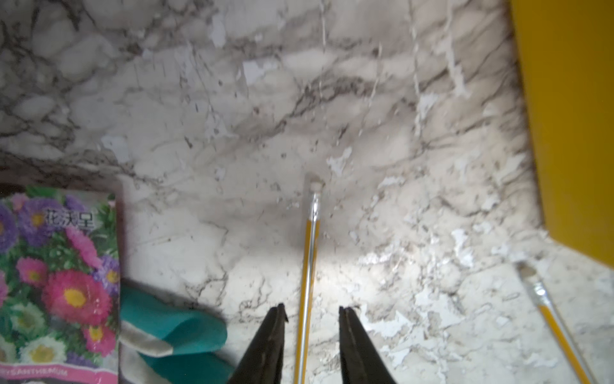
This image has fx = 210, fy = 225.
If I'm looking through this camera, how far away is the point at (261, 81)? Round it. 4 in
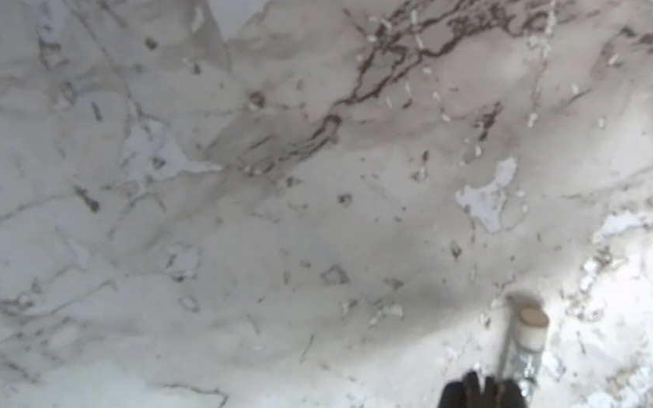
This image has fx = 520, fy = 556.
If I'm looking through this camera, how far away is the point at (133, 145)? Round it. 5 in
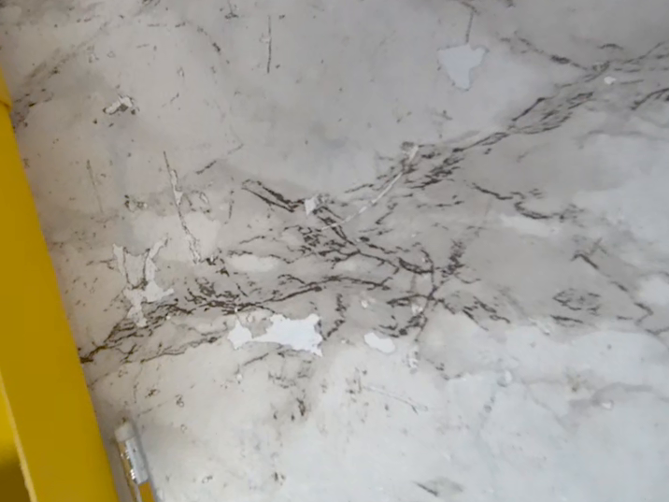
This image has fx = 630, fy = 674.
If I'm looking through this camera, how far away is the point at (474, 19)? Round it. 9 in
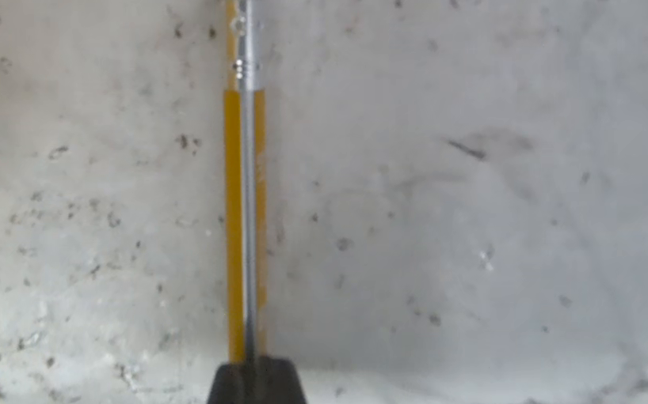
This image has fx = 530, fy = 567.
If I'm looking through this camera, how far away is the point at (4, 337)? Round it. 4 in
